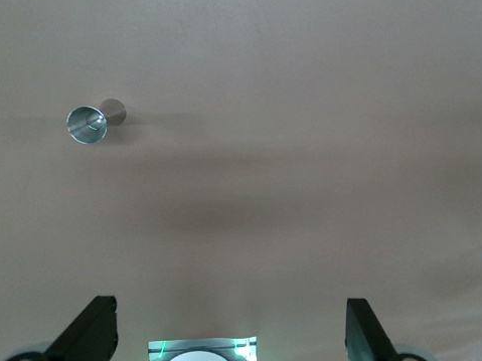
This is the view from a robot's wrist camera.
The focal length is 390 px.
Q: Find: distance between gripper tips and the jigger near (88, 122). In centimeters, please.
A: 40.9 centimeters.
